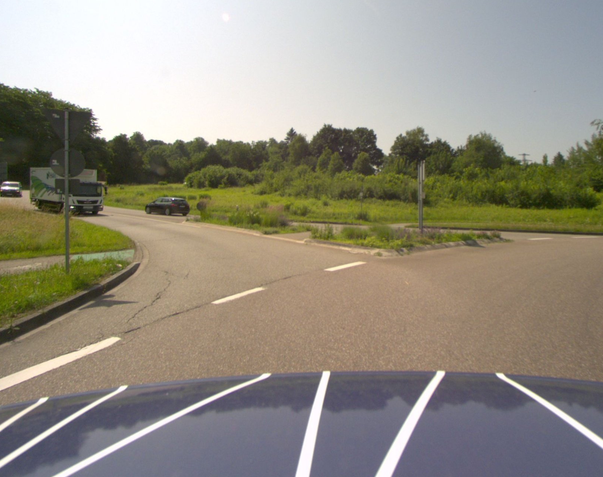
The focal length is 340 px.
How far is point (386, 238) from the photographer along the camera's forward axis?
11.6 meters

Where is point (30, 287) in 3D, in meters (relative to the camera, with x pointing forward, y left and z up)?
(6.70, 4.89, -0.84)

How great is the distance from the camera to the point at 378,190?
3482cm

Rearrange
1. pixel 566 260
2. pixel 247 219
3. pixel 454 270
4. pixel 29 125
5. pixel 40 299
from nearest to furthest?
pixel 40 299
pixel 454 270
pixel 566 260
pixel 247 219
pixel 29 125

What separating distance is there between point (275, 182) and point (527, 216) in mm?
32989

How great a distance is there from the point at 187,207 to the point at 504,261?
25.1m

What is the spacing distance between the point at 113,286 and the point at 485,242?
11929 millimetres

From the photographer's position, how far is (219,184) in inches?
2397

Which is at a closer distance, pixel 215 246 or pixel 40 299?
pixel 40 299

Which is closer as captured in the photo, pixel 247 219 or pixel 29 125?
pixel 247 219

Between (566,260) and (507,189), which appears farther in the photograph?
(507,189)

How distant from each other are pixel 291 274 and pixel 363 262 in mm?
2304

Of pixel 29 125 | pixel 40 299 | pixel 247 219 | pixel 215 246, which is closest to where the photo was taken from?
pixel 40 299

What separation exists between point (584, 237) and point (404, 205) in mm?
17252

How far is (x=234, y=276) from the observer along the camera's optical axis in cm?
808

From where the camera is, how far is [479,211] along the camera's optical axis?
2895 centimetres

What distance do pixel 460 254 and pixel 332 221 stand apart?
14.1 meters

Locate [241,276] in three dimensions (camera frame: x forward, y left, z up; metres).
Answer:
(7.96, 1.32, -0.84)

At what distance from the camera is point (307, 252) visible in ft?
36.5

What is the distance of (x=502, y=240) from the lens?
509 inches

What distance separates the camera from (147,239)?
14.9m

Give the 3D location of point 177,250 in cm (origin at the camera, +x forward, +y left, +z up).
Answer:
(1216, 421, -35)

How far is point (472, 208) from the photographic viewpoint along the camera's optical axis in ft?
100
